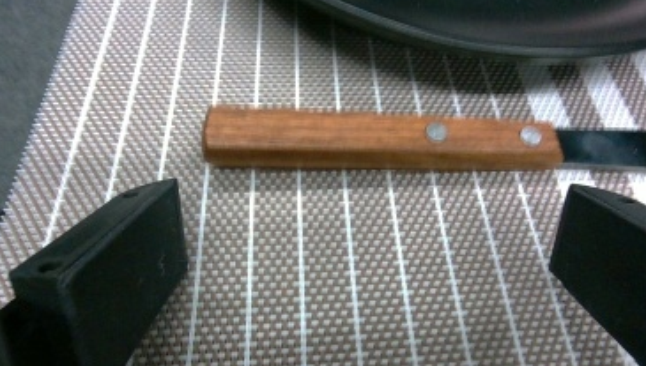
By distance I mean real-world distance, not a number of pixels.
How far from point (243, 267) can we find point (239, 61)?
0.069m

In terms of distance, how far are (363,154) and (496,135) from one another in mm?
38

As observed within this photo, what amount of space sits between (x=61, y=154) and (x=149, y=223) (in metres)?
0.058

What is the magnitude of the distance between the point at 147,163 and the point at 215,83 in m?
0.033

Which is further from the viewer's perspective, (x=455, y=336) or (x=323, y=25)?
(x=323, y=25)

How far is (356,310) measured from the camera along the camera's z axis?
0.093 meters

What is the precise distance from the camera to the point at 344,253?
0.099 m

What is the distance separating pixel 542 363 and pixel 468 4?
0.114 metres

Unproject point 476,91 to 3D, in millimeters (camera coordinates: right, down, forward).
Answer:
(51, -30, 125)

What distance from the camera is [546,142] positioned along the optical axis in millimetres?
105

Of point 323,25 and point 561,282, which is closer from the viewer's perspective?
point 561,282

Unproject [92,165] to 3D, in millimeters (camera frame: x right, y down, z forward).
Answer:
(-64, -5, 109)

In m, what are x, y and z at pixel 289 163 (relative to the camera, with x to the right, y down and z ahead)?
(-0.009, -0.005, 0.104)

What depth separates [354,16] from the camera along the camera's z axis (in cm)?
10.5

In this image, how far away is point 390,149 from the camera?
0.102 m

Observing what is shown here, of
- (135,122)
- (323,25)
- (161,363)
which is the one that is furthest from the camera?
(323,25)

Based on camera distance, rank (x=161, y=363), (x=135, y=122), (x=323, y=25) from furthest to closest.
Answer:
(x=323, y=25) > (x=135, y=122) > (x=161, y=363)

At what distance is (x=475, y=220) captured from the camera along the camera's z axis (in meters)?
0.105

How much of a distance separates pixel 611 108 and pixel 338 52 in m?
0.093

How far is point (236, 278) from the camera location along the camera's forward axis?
0.096 metres

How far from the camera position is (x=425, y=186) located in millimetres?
109

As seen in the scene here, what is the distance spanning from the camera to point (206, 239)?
100mm
